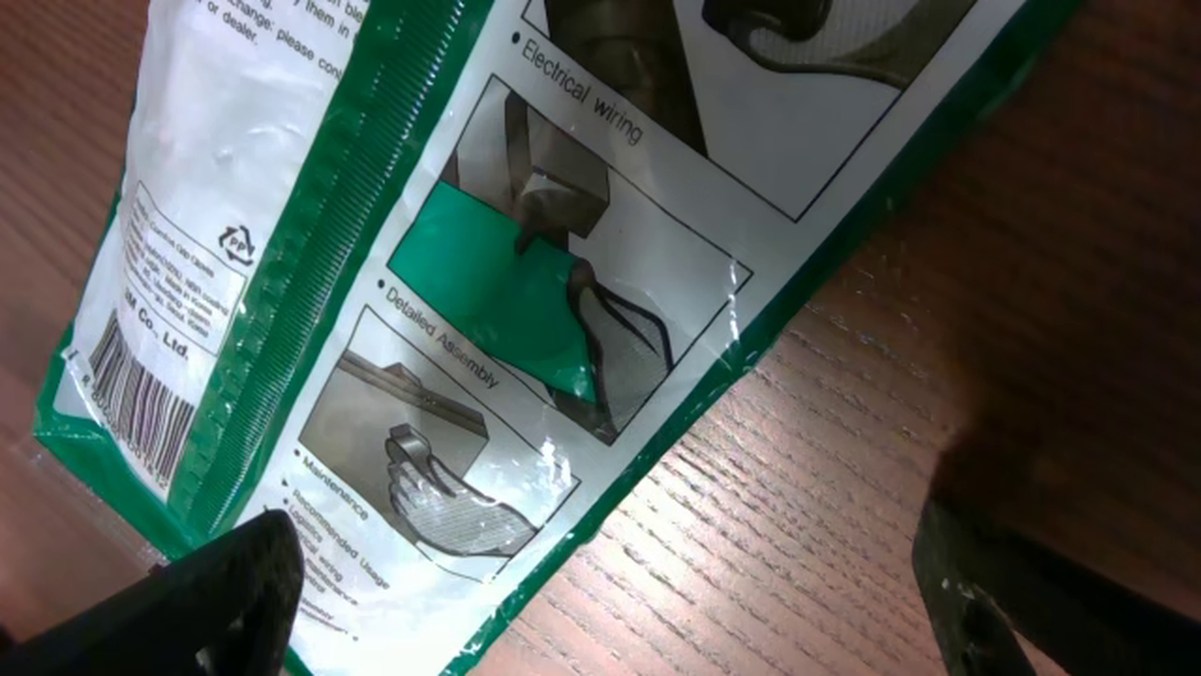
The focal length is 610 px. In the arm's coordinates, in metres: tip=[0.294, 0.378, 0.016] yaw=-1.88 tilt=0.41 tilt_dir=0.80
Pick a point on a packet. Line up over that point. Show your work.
Packet: pixel (490, 215)
Going straight down, the gripper lands at: (634, 498)
Offset right in the picture ≈ -0.025 m
Offset up in the picture ≈ 0.052 m
Picture right, in the arm's axes = (cos(yaw), sin(yaw)) = (cos(-1.88), sin(-1.88)) = (-0.304, -0.953)
Picture up, in the arm's axes = (-sin(yaw), cos(yaw)) = (0.953, -0.304)
Move = offset right × picture right + offset up × picture up = -0.025 × (-0.304, -0.953) + 0.052 × (0.953, -0.304) = (0.057, 0.008) m
Target = tip + move = (0.294, 0.378) + (0.057, 0.008) = (0.351, 0.386) m
Length of the move = √(0.057² + 0.008²) = 0.058 m
Lined up already (within 0.02 m)? 0.058 ≥ 0.02, so no
